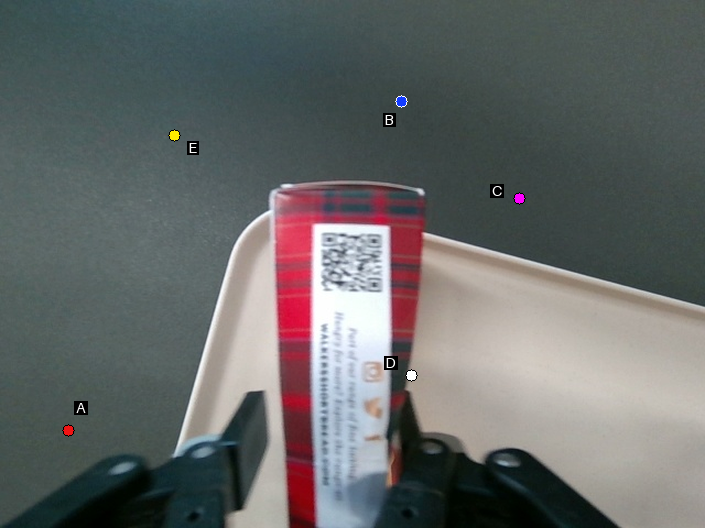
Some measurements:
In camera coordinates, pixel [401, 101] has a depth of twenty-two centimetres.
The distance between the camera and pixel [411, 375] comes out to twenty-one centimetres.
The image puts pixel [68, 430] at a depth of twenty centimetres.
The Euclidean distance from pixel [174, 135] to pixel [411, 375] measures seventeen centimetres.
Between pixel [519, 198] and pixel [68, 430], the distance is twenty-five centimetres.
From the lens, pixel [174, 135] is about twenty-one centimetres away.
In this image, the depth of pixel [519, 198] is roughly twenty-two centimetres.
